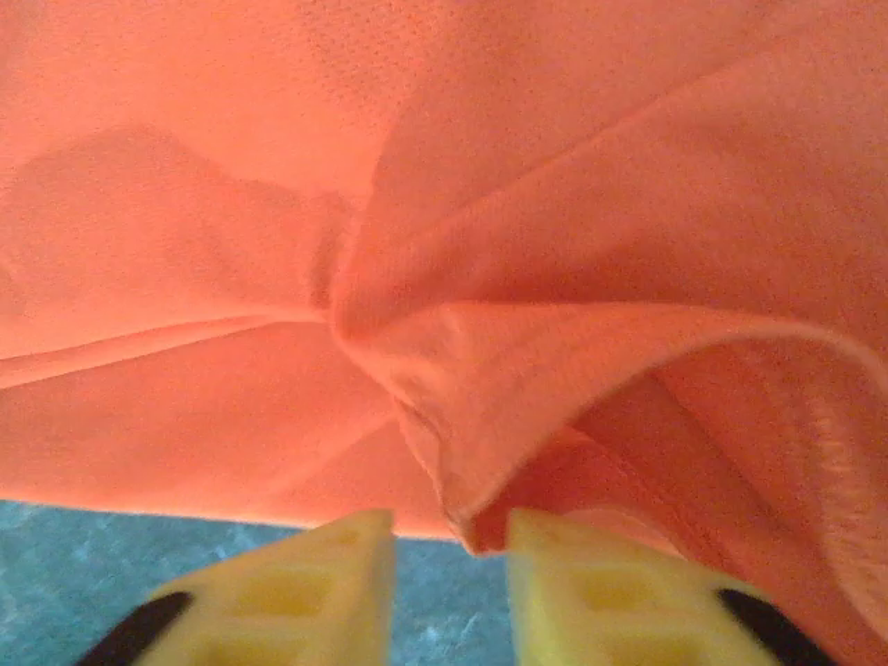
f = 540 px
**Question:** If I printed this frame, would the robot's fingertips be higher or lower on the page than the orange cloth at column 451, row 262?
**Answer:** lower

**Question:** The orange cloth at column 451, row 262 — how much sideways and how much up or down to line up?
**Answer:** left by 0.0cm, up by 3.8cm

